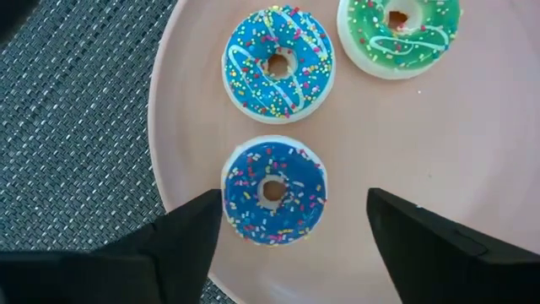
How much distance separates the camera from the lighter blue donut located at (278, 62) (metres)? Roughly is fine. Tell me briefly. Somewhere near 0.12 m.
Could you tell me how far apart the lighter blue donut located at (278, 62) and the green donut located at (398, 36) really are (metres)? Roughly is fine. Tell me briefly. Approximately 0.05 m.
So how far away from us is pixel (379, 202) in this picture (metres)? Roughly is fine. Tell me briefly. Pixel (379, 202) sits about 0.10 m away.
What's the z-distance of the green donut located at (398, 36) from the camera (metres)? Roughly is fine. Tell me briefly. Roughly 0.11 m.
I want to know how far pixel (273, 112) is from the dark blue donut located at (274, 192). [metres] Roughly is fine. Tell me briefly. 0.03 m
